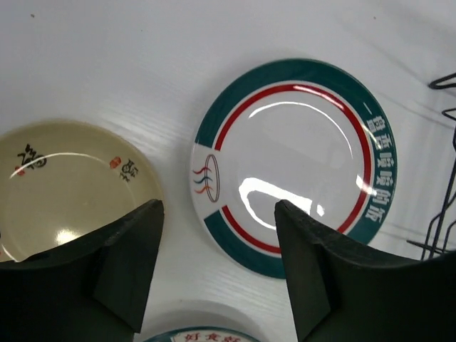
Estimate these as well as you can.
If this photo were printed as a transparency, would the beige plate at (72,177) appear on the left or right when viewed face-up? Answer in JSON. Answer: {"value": "left"}
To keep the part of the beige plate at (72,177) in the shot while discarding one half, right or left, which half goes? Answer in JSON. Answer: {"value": "right"}
